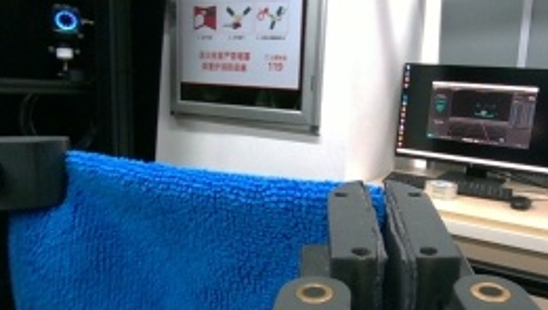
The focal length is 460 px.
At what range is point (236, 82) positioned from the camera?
5.276 feet

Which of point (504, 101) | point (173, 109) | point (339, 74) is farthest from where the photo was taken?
point (173, 109)

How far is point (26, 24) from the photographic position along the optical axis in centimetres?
144.6

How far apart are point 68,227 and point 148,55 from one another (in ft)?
5.026

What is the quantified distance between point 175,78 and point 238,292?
5.508 feet

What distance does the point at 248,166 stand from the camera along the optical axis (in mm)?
1623

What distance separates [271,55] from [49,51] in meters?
0.674

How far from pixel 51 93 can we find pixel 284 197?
148.7 centimetres

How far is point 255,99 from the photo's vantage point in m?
1.574

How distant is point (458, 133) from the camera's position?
1617 mm

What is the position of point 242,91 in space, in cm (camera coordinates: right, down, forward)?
(-10.0, -21.4, 159.7)

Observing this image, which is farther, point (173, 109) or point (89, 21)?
point (173, 109)

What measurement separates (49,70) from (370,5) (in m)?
1.010

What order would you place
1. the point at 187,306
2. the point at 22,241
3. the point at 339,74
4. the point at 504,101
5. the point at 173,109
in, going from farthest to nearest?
the point at 173,109
the point at 504,101
the point at 339,74
the point at 22,241
the point at 187,306

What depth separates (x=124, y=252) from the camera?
6.61 inches

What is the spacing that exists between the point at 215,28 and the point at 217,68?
0.433 feet

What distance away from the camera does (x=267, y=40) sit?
151.7 centimetres

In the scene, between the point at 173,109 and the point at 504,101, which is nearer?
the point at 504,101

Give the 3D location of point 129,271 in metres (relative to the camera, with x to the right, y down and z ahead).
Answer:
(-0.051, 0.042, 0.167)

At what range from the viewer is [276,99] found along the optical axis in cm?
152.8

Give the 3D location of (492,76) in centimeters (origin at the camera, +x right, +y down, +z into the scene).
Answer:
(76.2, -27.7, 153.1)

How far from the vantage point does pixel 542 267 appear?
1104 millimetres

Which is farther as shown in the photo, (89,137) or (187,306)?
(89,137)
